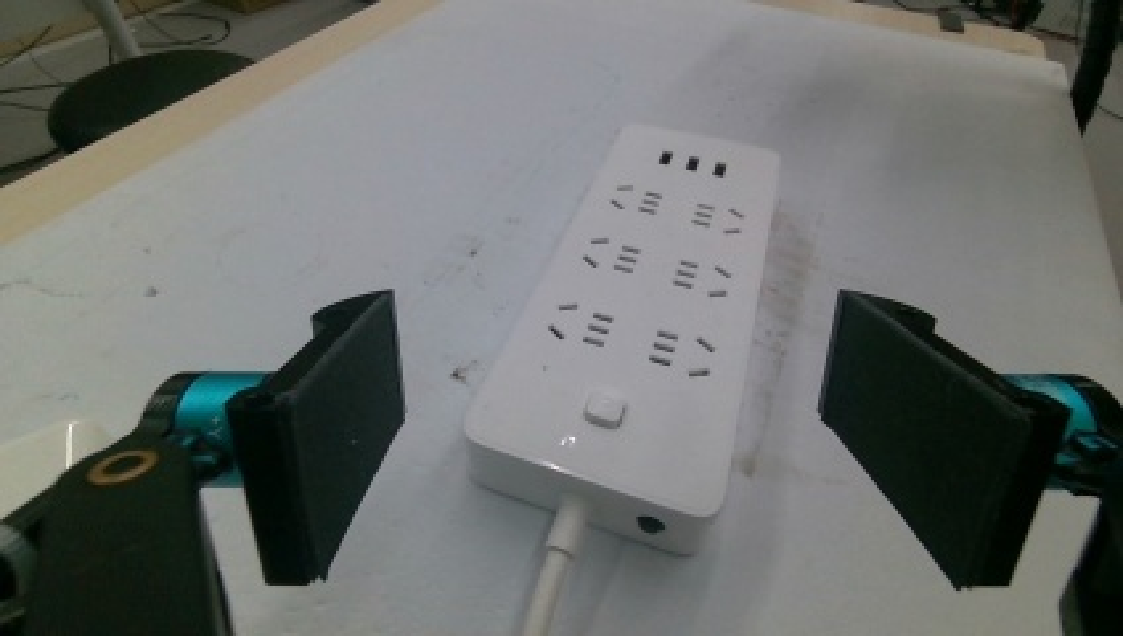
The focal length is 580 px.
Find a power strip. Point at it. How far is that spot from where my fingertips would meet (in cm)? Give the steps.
Where the fingertips would meet: pixel (610, 356), depth ≈ 11.4 cm
Power strip: pixel (605, 406), depth ≈ 19.1 cm
Ahead = object depth − fingertip depth = 19.1 − 11.4 = 7.7 cm
Right of the fingertips ≈ 0.5 cm
Down from the fingertips ≈ 2.2 cm
Distance = √(ahead² + right² + down²) = √(7.7² + 0.5² + 2.2²) = 8.0 cm
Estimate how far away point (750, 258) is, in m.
0.247
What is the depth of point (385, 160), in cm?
34.2
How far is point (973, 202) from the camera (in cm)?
33.1
